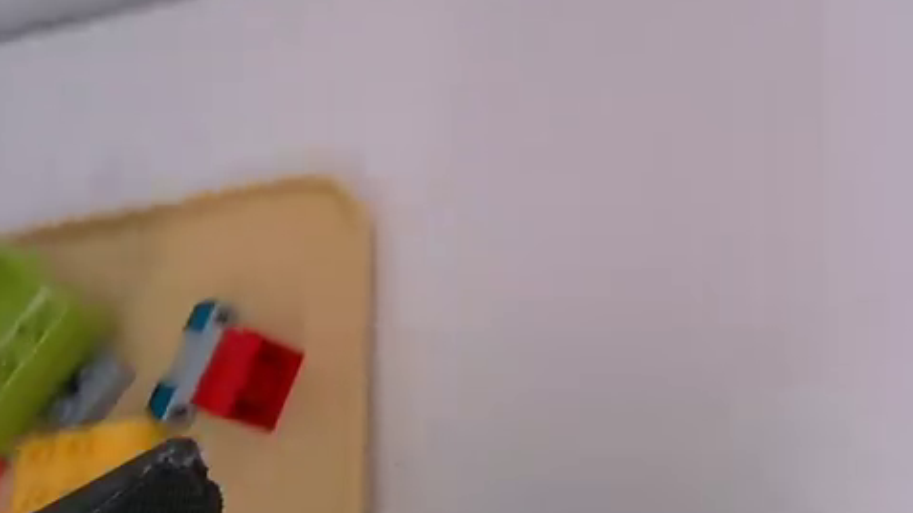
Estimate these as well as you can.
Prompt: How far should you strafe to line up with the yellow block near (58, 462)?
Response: 19.1cm left

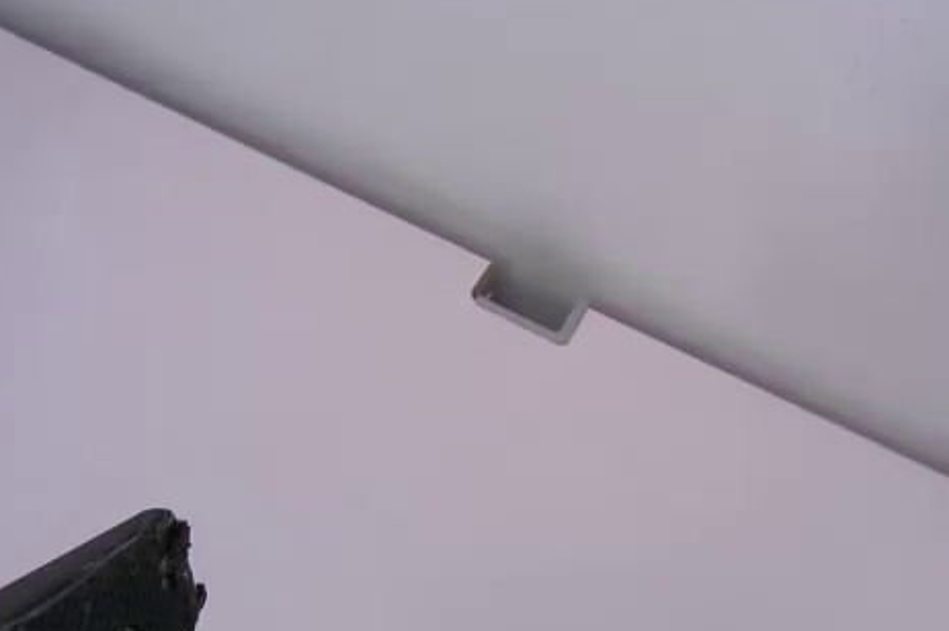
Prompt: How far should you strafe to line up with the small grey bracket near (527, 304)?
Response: 3.2cm left

